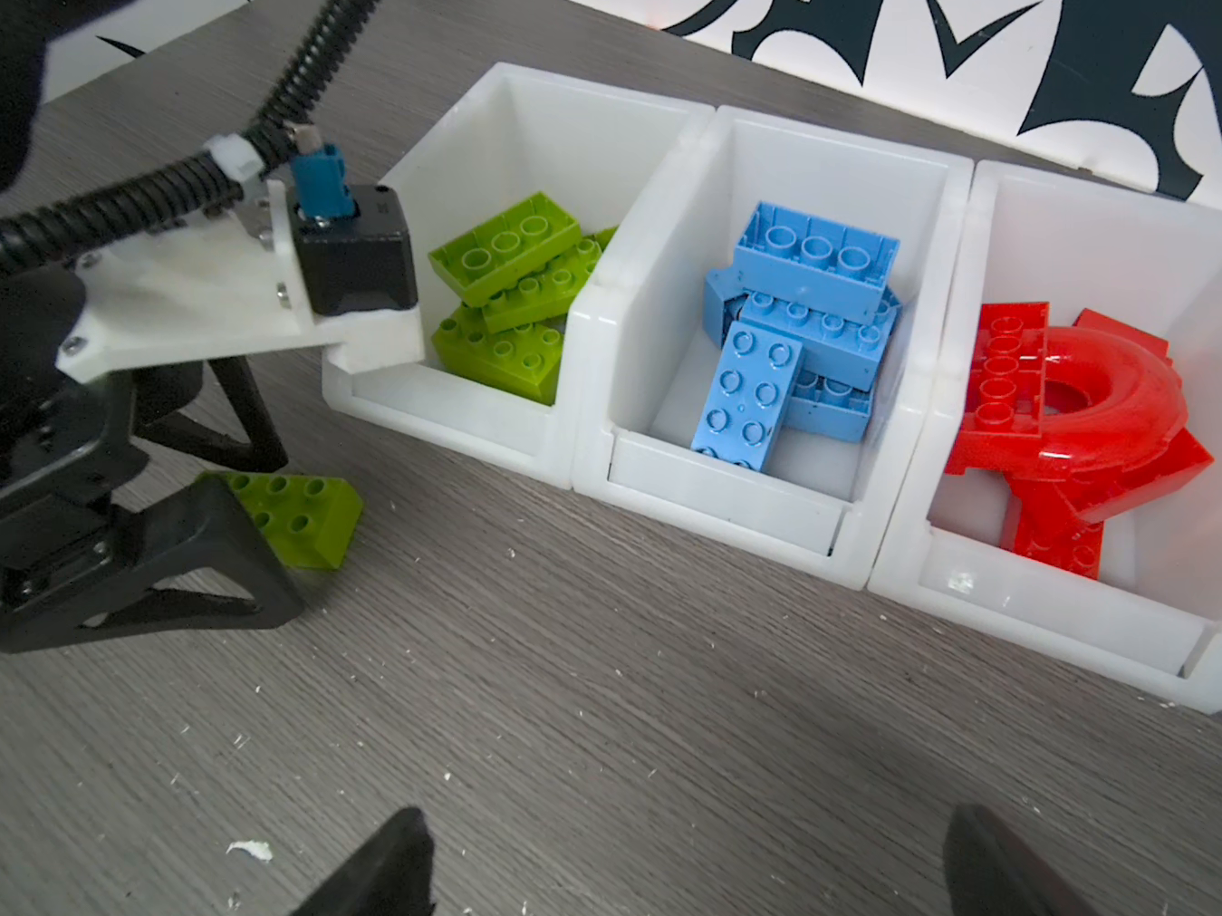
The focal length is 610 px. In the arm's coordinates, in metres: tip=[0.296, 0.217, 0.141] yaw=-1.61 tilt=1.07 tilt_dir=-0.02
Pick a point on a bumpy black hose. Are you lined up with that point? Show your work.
Bumpy black hose: at (59, 231)
Where the gripper would land if lowered vertically: (705, 886)
Error right in the picture ≈ -0.142 m
Error up in the picture ≈ 0.113 m
Picture right, in the arm's axes = (cos(yaw), sin(yaw)) = (cos(-1.61), sin(-1.61)) = (-0.039, -0.999)
Picture up, in the arm's axes = (-sin(yaw), cos(yaw)) = (0.999, -0.039)
Move = error right × picture right + error up × picture up = -0.142 × (-0.039, -0.999) + 0.113 × (0.999, -0.039) = (0.118, 0.137) m
New position = tip + move = (0.296, 0.217) + (0.118, 0.137) = (0.414, 0.354) m
Distance to move = √(0.118² + 0.137²) = 0.181 m
Lined up (within 0.02 m)? 0.181 ≥ 0.02, so no
